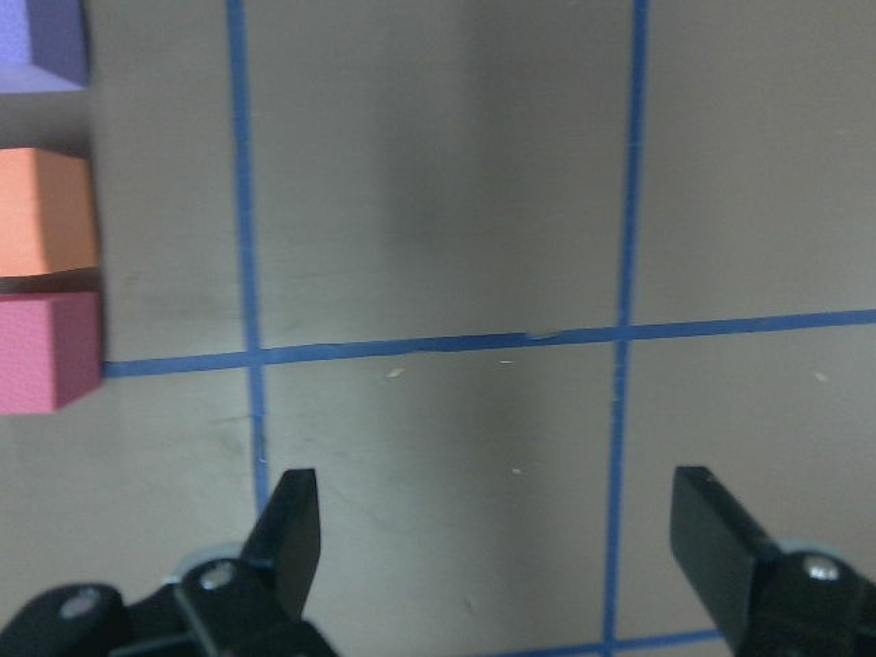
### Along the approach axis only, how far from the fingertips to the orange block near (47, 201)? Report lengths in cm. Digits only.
17.7

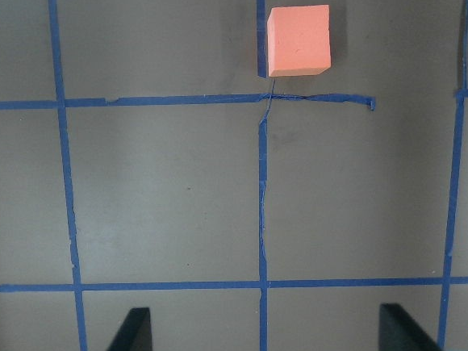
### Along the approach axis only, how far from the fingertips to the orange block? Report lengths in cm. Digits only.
24.3

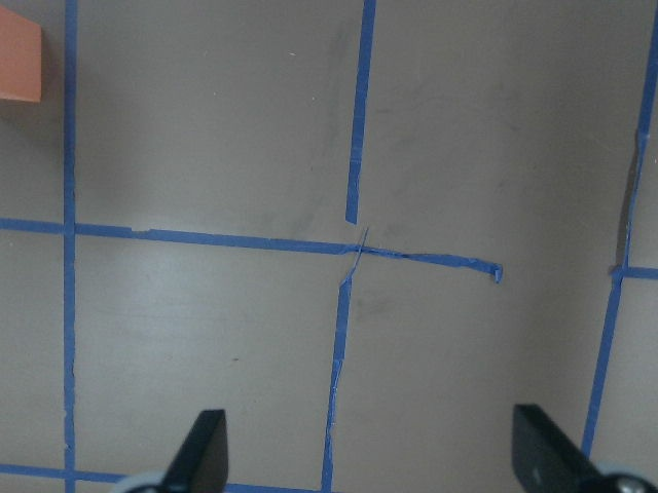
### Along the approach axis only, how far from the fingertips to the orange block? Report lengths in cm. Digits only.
22.7

